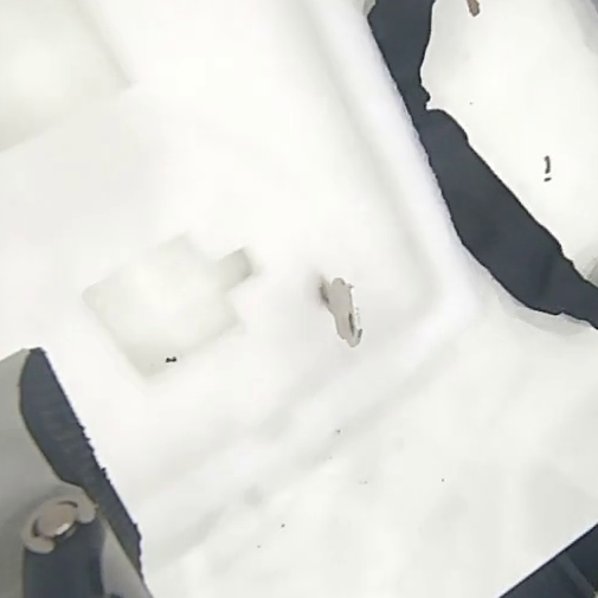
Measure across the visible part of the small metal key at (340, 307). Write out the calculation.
True size ~ 3.1 cm
Endpoints: (331, 279), (353, 346)
Apparent size = sqrt((353 - 331)**2 + (346 - 279)**2) = 71 px
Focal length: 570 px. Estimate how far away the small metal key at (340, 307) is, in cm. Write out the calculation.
Depth = focal length * true size / apparent size = 570 * 3.1 / 71 = 24.9 cm
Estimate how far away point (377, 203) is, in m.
0.25
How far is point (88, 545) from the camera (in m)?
0.08
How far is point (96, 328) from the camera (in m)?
0.22
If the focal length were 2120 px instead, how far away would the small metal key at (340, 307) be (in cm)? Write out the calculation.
Depth = focal length * true size / apparent size = 2120 * 3.1 / 71 = 92.6 cm
